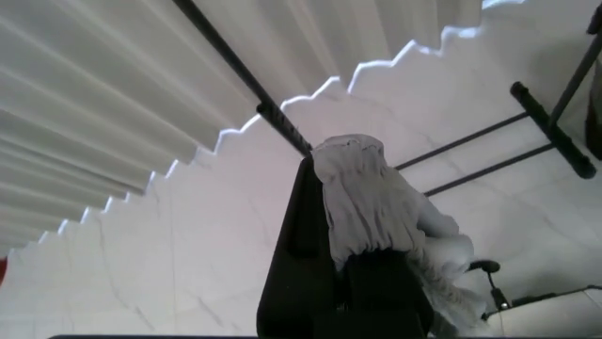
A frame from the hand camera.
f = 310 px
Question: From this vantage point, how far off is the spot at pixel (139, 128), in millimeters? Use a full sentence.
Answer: The spot at pixel (139, 128) has a depth from the camera of 1431mm.

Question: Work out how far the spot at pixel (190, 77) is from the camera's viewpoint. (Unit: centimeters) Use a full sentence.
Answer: The spot at pixel (190, 77) appears at a camera distance of 128.1cm.

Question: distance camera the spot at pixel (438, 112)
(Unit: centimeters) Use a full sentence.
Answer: From the lens, the spot at pixel (438, 112) is about 125.0cm away.

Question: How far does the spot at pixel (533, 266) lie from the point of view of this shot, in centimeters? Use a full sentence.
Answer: From where the picture was taken, the spot at pixel (533, 266) is about 94.5cm away.

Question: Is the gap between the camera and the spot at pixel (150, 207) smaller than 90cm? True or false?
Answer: false

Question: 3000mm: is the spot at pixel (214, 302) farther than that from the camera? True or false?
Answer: false

